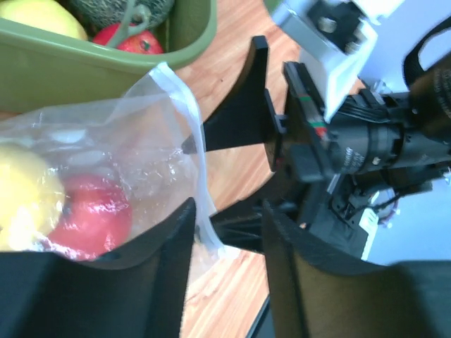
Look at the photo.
**Question:** one word, left or right: which side of the red fruit at pixel 143,44 is the yellow fruit at pixel 44,14 on in the picture?
**Answer:** left

**Question:** Would the gripper fingertips undershoot the red fruit at pixel 143,44 given a forward move of 120 mm? Answer yes or no.
**Answer:** yes

